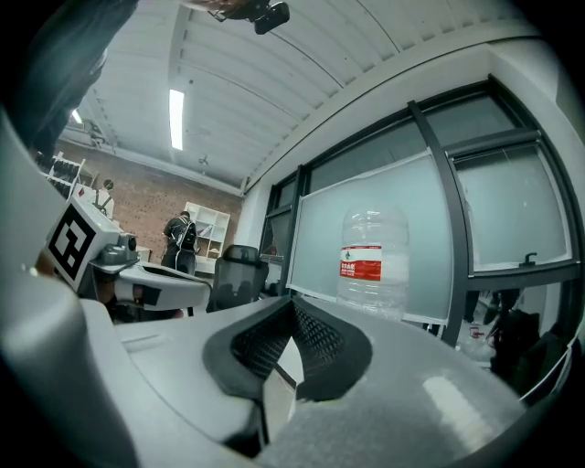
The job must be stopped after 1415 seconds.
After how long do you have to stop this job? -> 1415 seconds
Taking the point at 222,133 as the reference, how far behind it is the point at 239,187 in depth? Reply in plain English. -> Estimated 1.43 m.
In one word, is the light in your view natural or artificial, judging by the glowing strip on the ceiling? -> Artificial
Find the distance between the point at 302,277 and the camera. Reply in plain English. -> 1.55 m, roughly.
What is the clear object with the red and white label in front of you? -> It is a large clear plastic water bottle.
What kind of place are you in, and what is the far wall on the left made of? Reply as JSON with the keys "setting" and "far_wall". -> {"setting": "indoor workspace", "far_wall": "brick"}
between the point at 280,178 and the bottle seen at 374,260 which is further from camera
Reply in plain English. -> That's the point at 280,178.
